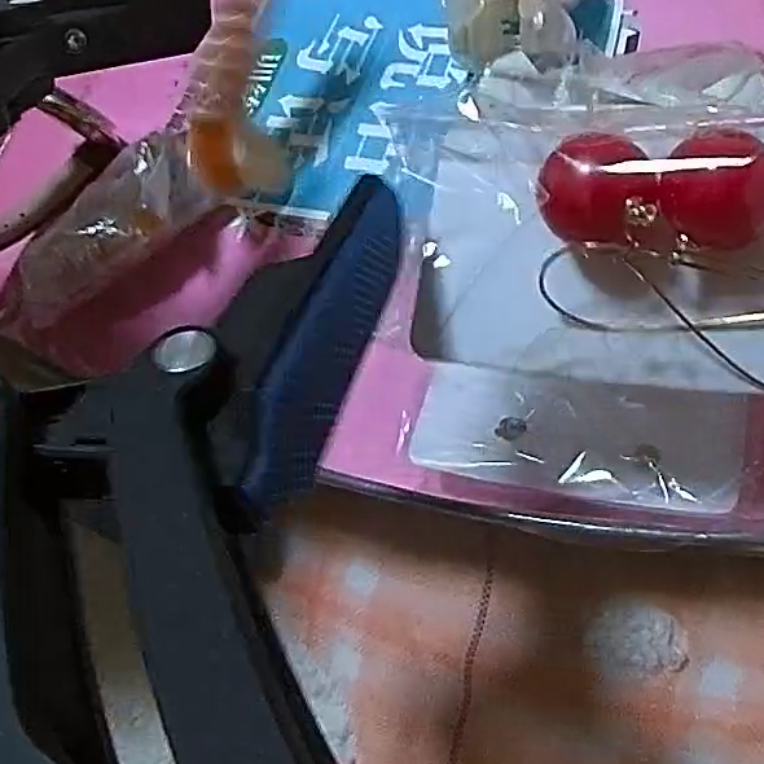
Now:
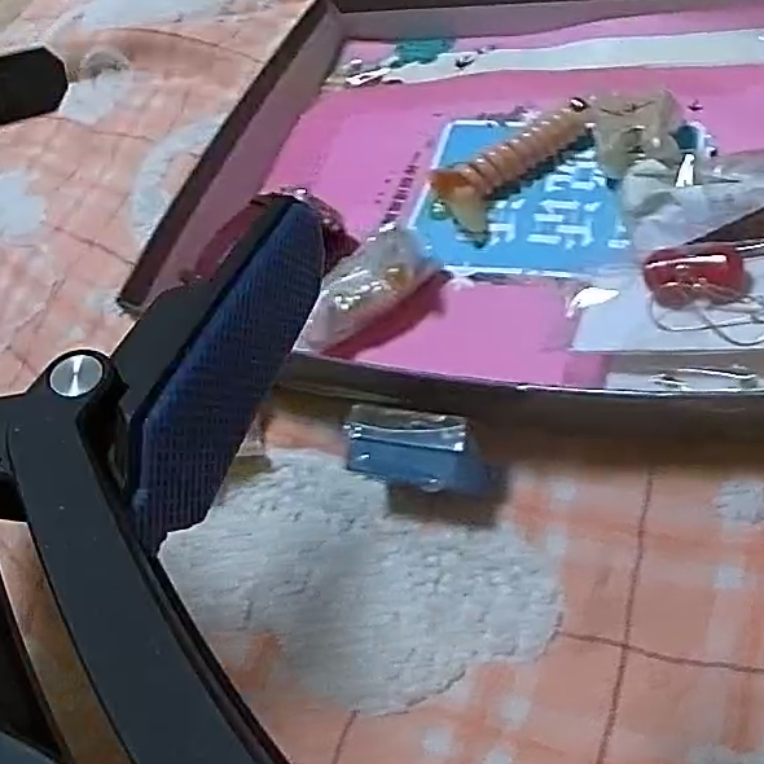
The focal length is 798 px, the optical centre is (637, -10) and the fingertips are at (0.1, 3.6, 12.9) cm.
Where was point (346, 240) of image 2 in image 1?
[109, 153]
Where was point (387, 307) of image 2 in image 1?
[135, 262]
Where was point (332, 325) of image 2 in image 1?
[61, 287]
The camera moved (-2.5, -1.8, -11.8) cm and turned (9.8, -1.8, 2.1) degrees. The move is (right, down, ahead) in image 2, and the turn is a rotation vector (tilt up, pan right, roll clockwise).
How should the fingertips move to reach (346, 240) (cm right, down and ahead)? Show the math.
In image 1: (109, 153)
Lens distortion: too large to triangulate
Estimated depth: about 31.8 cm
Right of the camera: about -12.6 cm
Down from the camera: about 10.8 cm
From the fingertips = (right, down, depth) - fingertips = (-12.6, 10.8, 31.8) - (0.1, 3.6, 12.9) = (-12.7, 7.2, 18.9) cm
Between the fingers? no
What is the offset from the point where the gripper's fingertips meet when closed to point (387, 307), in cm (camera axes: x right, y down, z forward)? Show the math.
In image 1: (135, 262)
Lens distortion: too large to triangulate
Estimated depth: about 27.6 cm
Right of the camera: about -9.5 cm
Down from the camera: about 12.1 cm
From the fingertips = (right, down, depth) - fingertips = (-9.5, 12.1, 27.6) - (0.1, 3.6, 12.9) = (-9.6, 8.5, 14.7) cm
Between the fingers? no
